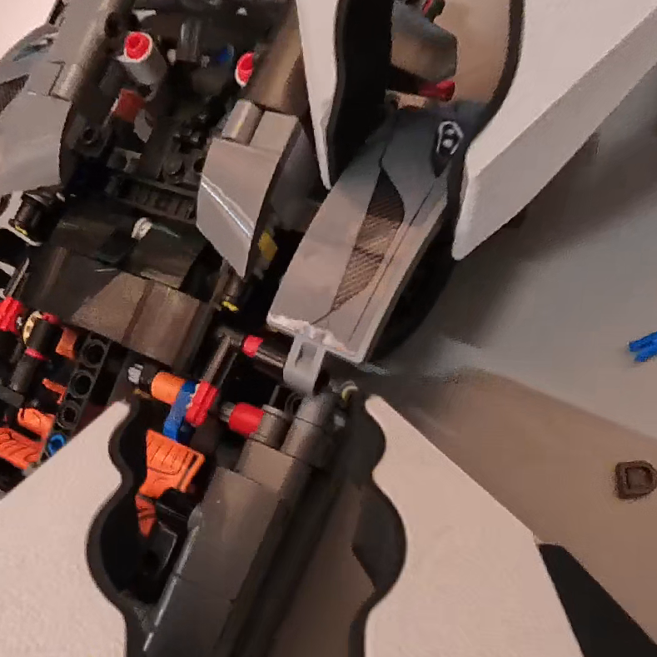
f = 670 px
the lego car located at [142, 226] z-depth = 0.166 m
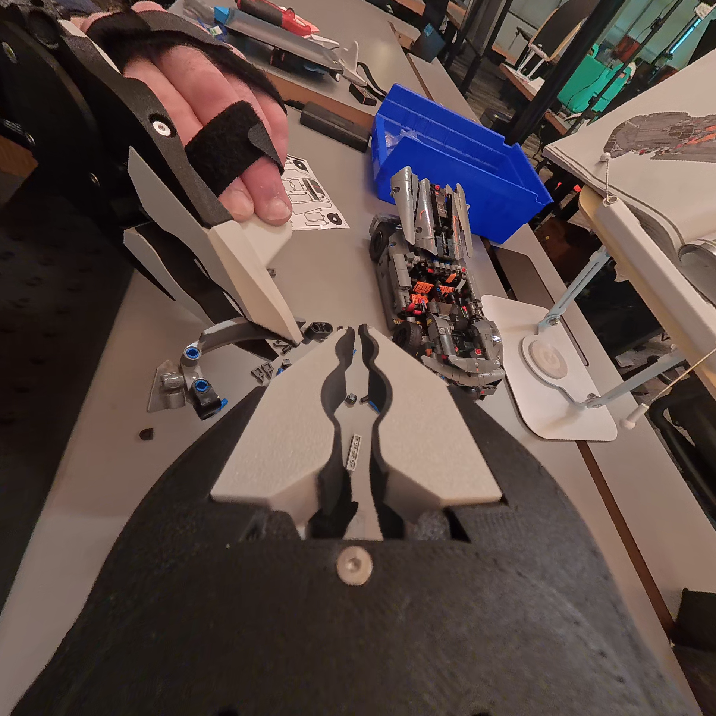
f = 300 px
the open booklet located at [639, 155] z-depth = 0.345 m
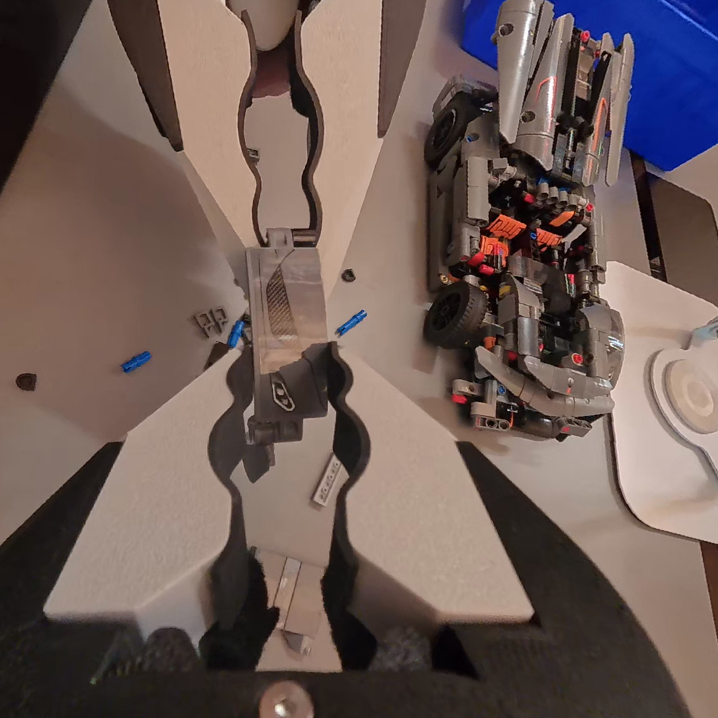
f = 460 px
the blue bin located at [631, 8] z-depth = 0.428 m
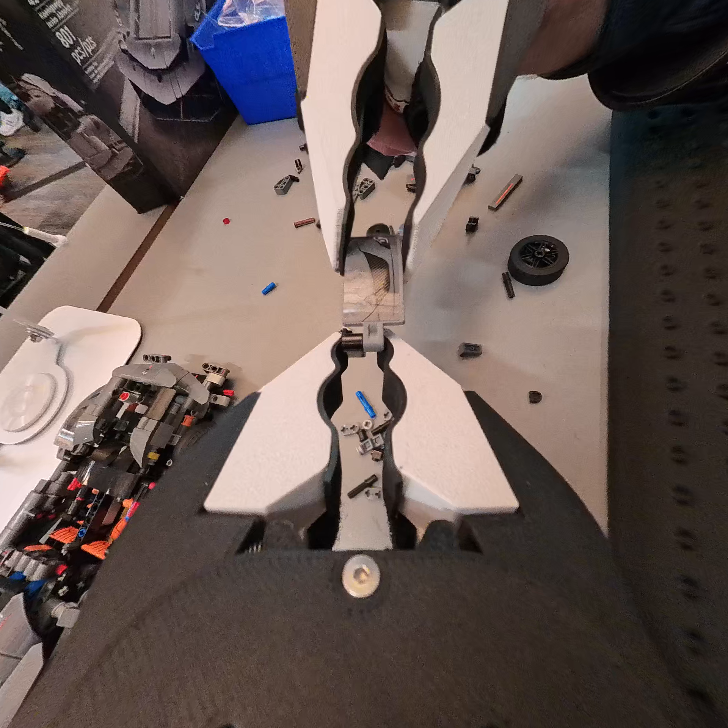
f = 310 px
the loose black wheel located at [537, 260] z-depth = 0.247 m
